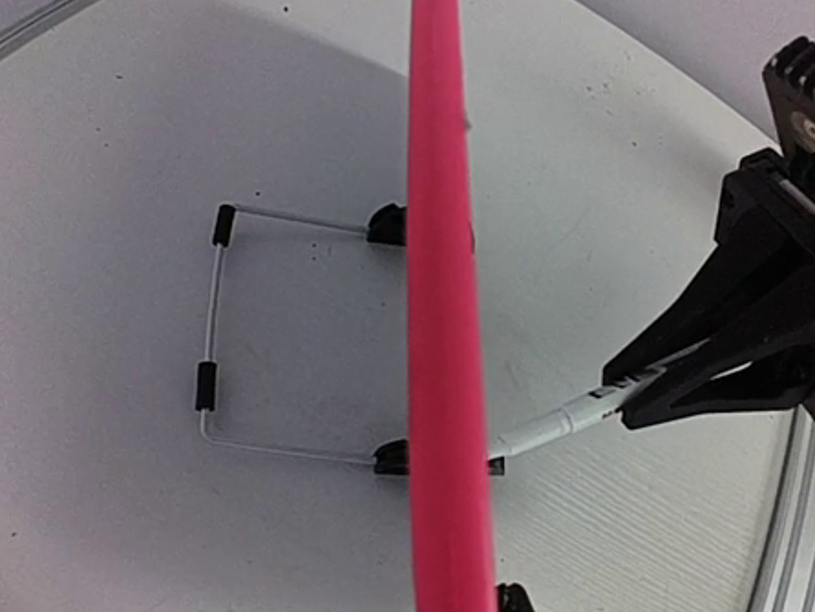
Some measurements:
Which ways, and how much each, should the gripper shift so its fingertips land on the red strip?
left: 3 millimetres, up: 56 millimetres, back: 16 millimetres
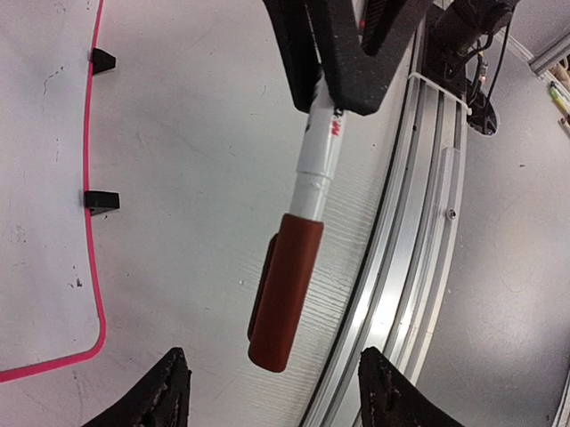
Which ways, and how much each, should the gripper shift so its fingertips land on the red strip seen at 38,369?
left: 138 millimetres, down: 48 millimetres, forward: 5 millimetres
